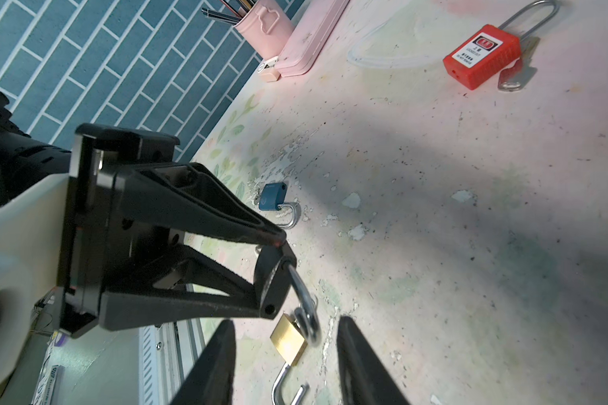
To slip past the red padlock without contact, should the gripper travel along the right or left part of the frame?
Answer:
Left.
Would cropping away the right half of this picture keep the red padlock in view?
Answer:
No.
